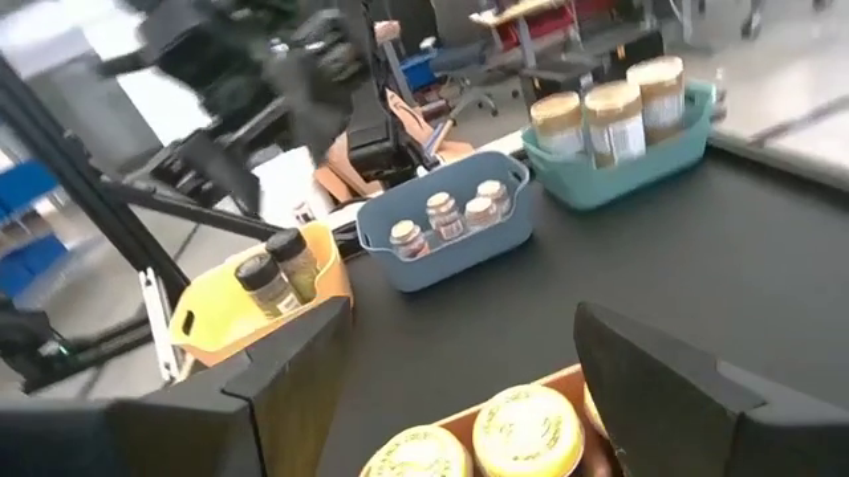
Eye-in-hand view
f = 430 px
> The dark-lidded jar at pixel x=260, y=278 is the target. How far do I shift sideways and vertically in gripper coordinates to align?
left: 19 cm, then down: 15 cm
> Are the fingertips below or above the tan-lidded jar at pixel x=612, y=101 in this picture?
below
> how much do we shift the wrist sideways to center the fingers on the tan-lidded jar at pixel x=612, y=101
right: 19 cm
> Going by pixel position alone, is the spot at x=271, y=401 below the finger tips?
yes
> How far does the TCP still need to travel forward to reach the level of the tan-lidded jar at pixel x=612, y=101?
~40 cm
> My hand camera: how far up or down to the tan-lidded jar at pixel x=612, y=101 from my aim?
up: 3 cm
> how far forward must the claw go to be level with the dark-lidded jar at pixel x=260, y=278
~32 cm
